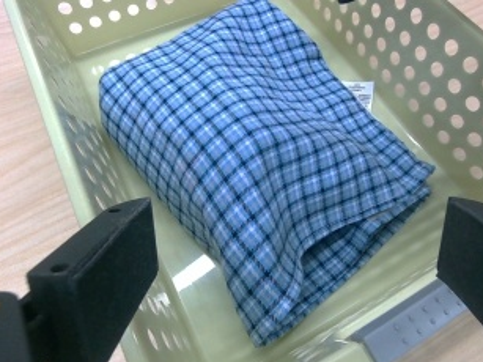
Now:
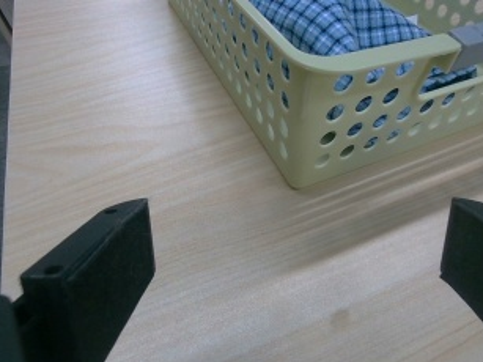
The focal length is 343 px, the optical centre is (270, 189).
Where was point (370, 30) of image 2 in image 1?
[302, 181]
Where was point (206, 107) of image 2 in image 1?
hidden
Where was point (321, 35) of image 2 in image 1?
[232, 240]
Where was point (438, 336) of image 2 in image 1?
out of view
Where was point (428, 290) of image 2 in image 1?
out of view
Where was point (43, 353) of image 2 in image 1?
on the gripper
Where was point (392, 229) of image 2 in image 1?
out of view
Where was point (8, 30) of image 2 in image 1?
out of view
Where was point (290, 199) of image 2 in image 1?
out of view
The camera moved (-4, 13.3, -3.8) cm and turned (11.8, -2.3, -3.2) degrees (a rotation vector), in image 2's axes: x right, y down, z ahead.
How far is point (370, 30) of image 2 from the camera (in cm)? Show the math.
Same point in image 1: (302, 181)
Lens distortion: small
Corrected for the turn = (302, 181) rotated by (-11.8, 2.3, 3.2) degrees = (315, 255)
Disparity in y = 255 - 30 = 225 px
Pixels from centre = 255 - 189 = 66 px
Depth = (focal length · move down - pixels from centre · move ahead) / disparity = (343 · 13.3 - 66 · (-3.8)) / 225 = (4561.9 - (-250.8)) / 225 = 4812.7 / 225 = 21.4 cm
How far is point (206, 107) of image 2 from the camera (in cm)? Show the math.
Same point in image 1: hidden, so can't triangulate
Depth ≈ 23.0 cm
